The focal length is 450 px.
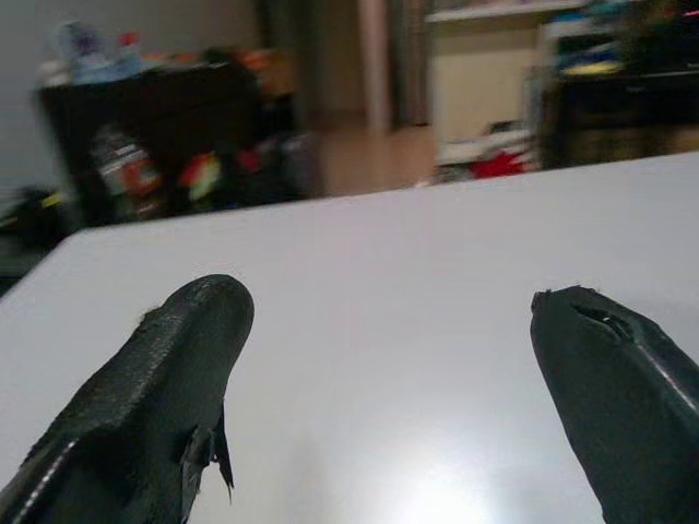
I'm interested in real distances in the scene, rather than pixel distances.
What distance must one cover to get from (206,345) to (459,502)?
0.189m

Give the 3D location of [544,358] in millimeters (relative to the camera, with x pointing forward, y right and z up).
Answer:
(96, 41, -20)

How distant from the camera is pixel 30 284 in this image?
45.4cm

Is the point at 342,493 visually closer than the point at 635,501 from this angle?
No

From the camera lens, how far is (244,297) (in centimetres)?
9.9

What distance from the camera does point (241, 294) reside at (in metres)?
0.098

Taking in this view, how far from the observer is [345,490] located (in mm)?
226

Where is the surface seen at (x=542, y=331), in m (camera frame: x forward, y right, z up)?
(0.096, 0.040, -0.014)

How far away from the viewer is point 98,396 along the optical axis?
0.062 meters

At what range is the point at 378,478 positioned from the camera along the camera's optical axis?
23.1 centimetres

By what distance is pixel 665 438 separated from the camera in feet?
0.208

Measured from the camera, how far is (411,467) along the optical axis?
235 mm

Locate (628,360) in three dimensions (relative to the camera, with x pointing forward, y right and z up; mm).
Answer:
(70, 43, -15)

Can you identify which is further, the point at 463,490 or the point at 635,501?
the point at 463,490

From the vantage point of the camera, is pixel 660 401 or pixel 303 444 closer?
pixel 660 401

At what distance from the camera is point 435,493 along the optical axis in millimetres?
222

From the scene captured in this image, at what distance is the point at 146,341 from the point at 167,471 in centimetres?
2.0

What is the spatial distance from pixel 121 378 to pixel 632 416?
7.7cm

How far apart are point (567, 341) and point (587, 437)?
1.7 centimetres
